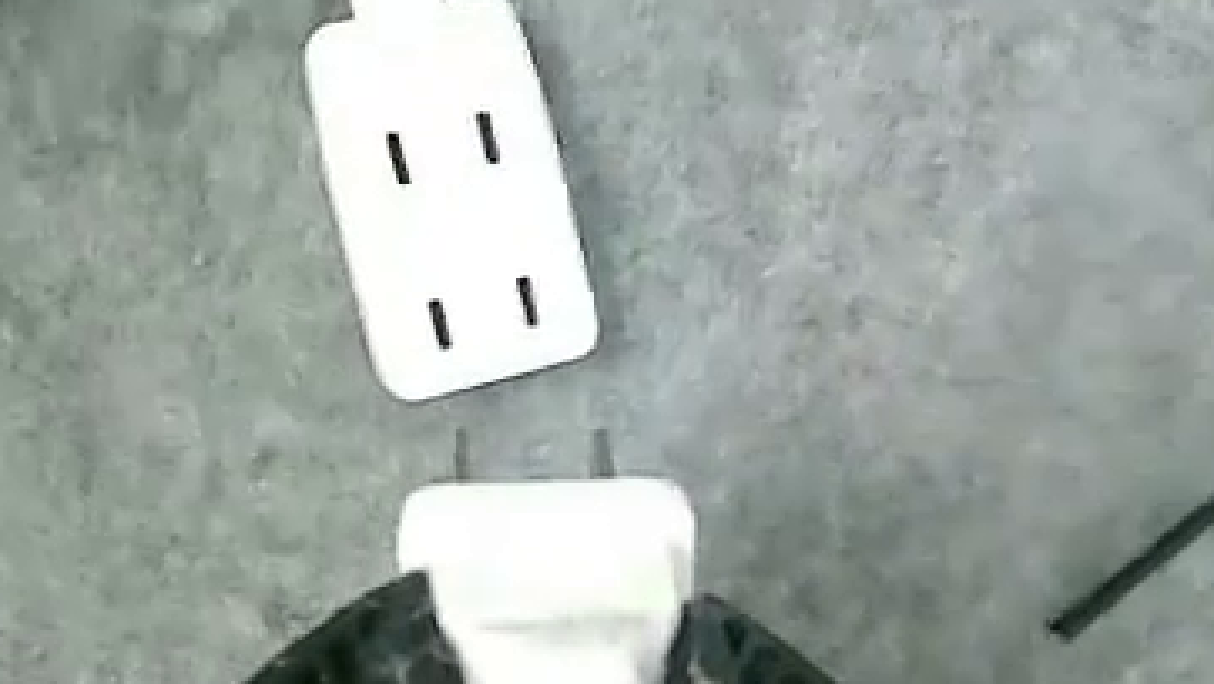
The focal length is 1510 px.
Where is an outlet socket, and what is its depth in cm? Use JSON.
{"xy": [447, 199], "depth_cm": 19.5}
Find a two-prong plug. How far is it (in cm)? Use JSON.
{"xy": [544, 568], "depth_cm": 12.7}
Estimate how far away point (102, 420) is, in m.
0.208
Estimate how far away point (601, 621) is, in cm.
12.5
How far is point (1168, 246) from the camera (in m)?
0.240
